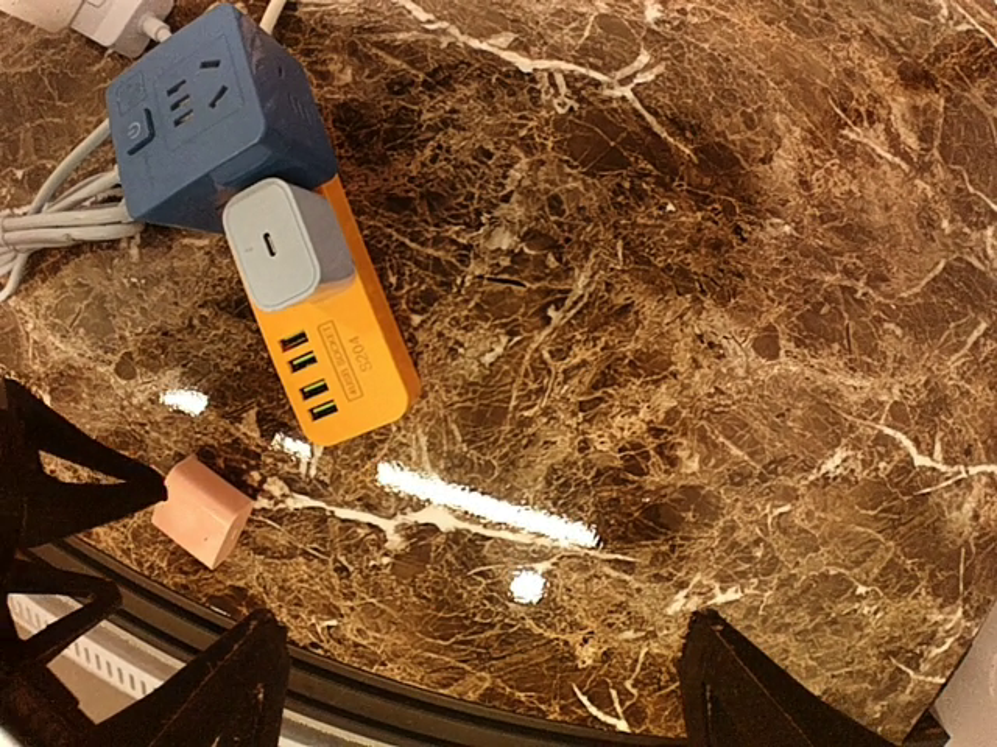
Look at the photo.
The gripper is, relative to the orange power strip seen at (337, 349) in this image, on the right.
In the camera's frame, moving the orange power strip seen at (337, 349) to where the plug seen at (285, 237) is takes 0.5 cm to the left, 3.4 cm up and 4.8 cm back.
